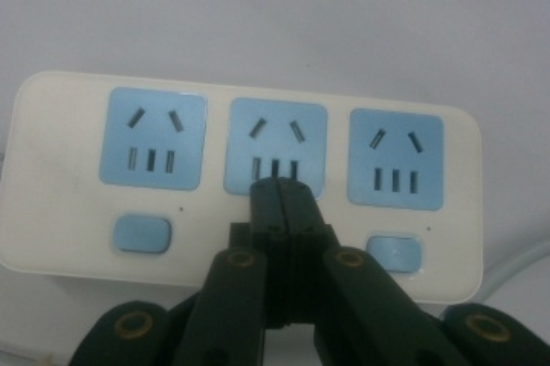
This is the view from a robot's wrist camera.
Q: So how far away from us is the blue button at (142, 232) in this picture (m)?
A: 0.103
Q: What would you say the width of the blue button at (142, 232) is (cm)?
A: 1.1
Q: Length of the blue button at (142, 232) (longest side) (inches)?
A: 0.7
